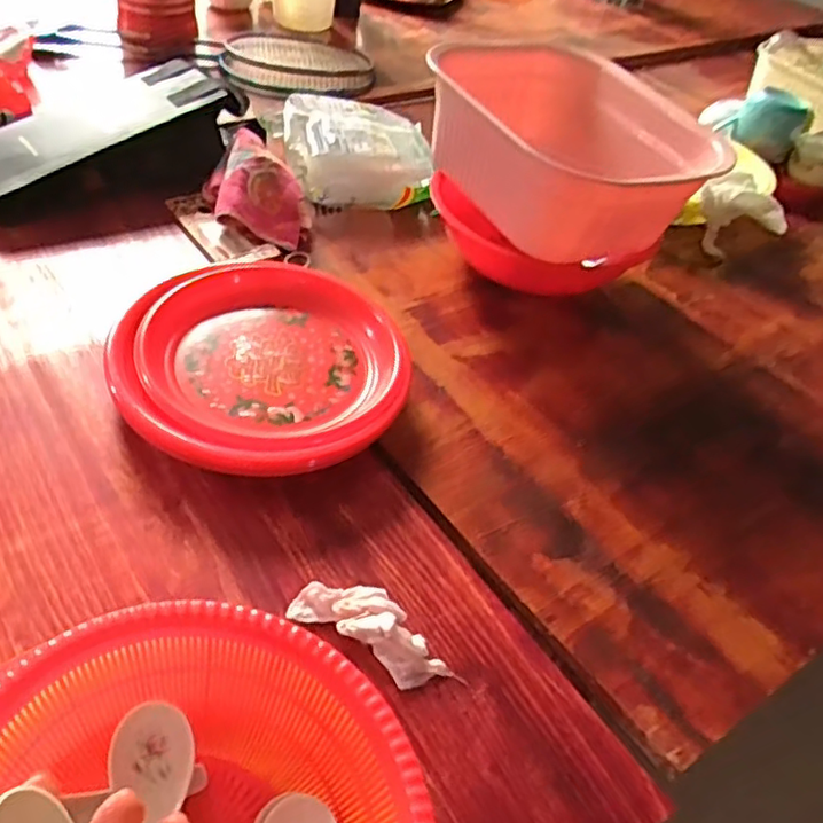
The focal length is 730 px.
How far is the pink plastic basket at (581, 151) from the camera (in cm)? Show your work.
Edge pixels: (432, 155), (735, 157)
Actual size ≈ 32.0 cm
Size in pixels = √((735 − 432)² + (157 − 155)²) = 303 px
Distance = focal length × actual size / size in pixels = 730 × 32.0 / 303 = 77.1 cm
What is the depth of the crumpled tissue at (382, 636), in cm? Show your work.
Edge pixels: (308, 583), (458, 679)
Actual size ≈ 12.2 cm
Size in pixels = √((458 − 308)² + (679 − 583)²) = 178 px
Distance = focal length × actual size / size in pixels = 730 × 12.2 / 178 = 50.0 cm
